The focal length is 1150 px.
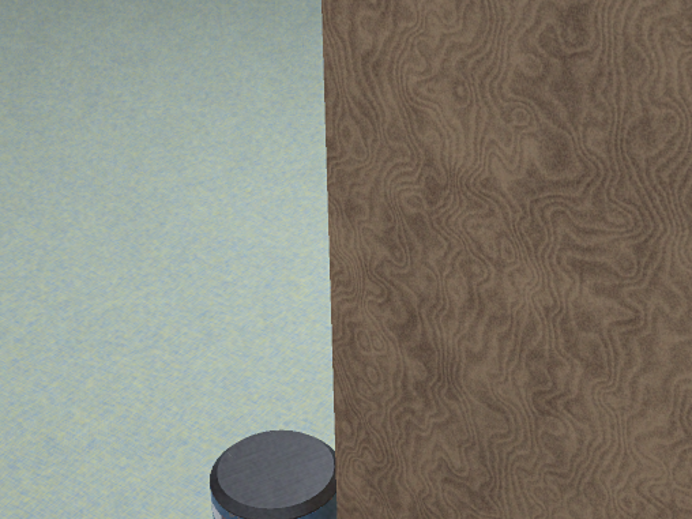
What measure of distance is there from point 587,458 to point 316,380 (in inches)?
59.81

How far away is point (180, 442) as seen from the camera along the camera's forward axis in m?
1.782

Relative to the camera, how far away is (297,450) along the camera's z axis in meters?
0.590

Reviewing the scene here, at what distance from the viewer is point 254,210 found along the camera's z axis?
2.409 meters

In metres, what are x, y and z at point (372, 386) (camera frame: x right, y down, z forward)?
(0.011, 0.052, 0.477)

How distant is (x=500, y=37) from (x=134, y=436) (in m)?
1.529

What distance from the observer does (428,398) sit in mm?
451

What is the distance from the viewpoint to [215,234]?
2.324 m

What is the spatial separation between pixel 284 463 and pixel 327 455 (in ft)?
0.073

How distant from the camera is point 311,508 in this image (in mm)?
558

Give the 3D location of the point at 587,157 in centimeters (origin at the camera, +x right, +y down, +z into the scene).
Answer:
(7.4, -3.1, 34.5)

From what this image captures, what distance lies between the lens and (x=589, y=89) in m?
0.335

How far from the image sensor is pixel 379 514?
1.673ft

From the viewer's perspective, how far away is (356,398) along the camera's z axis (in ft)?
1.604

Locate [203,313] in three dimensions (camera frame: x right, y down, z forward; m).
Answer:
(-0.254, 0.097, 2.081)
